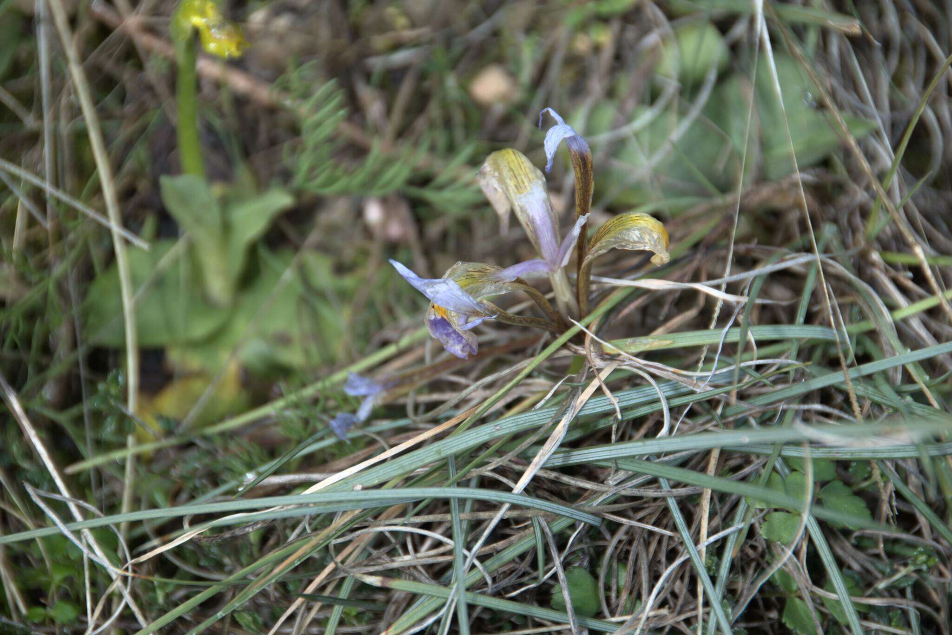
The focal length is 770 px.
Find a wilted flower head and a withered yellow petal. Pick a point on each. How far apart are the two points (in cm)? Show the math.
Wilted flower head: at (543, 233), depth ≈ 12.8 cm
Withered yellow petal: at (521, 196), depth ≈ 12.9 cm
Offset across the image ≈ 0.7 cm
Depth offset = 12.9 - 12.8 = 0.1 cm
Straight-line distance = √(offset across the image² + depth offset²) = √(0.7² + 0.1²) = 0.7 cm
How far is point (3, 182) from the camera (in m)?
0.165
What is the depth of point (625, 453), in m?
0.120
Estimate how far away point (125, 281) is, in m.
0.161
